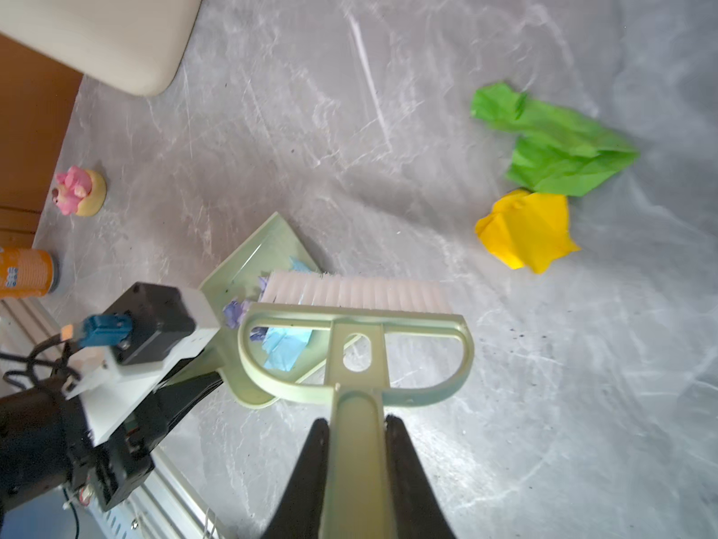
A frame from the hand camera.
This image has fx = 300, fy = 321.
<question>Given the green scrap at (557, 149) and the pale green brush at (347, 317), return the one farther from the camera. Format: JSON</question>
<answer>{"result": "green scrap"}</answer>
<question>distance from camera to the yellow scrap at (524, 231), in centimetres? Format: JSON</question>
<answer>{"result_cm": 20.0}</answer>
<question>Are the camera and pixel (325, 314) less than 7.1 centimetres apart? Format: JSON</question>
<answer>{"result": false}</answer>
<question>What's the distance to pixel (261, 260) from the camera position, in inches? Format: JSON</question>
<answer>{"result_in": 11.9}</answer>
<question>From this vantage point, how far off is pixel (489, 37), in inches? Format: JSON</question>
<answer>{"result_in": 8.9}</answer>
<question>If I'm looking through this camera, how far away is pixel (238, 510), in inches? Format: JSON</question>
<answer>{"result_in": 12.0}</answer>
